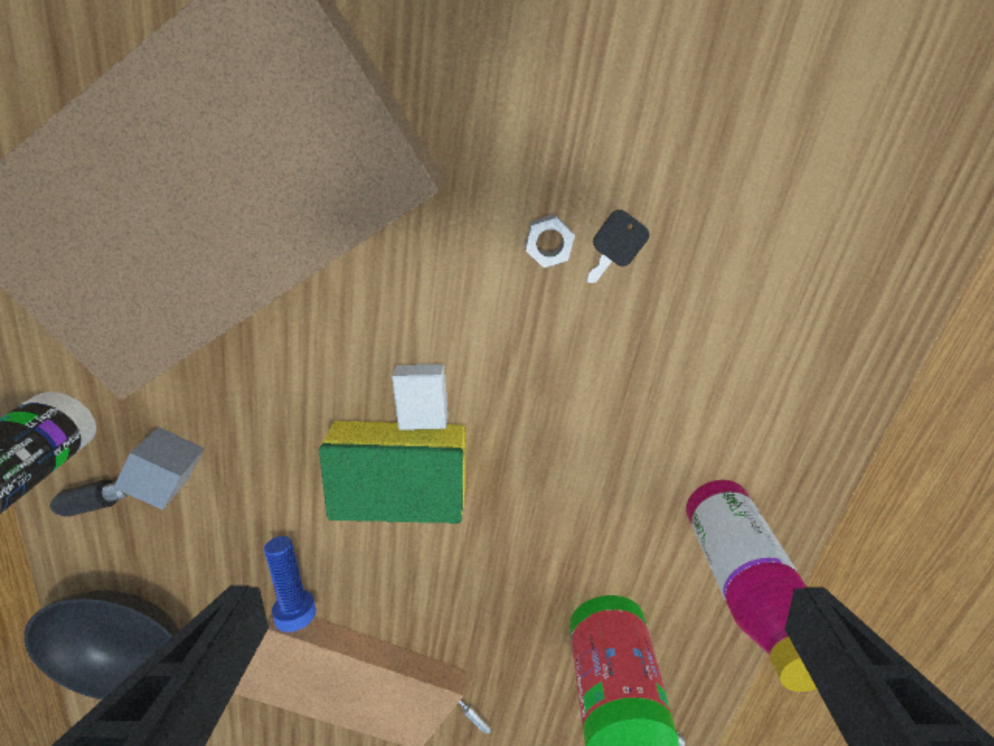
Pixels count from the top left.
Operator: How close are the fingertips to the box at x=194, y=184, distance-wise?
Robot: 277 mm.
Operator: Is the bottle at x=749, y=572 positioned to the left or right of the gripper in this frame?
Robot: Right for the bottle at x=749, y=572.
Operator: What's the along-axis gap between the gripper tips and the bottle at x=749, y=572?
Robot: Estimated 196 mm.
Operator: Identify whether the cube at x=159, y=468 is left or right of the gripper in the image.
Robot: For the cube at x=159, y=468, it's left.
Operator: Estimate the gripper-frame move that brings the fingertips to the key at x=618, y=241.
Robot: It's 56 mm to the right, 22 mm up and 266 mm forward.
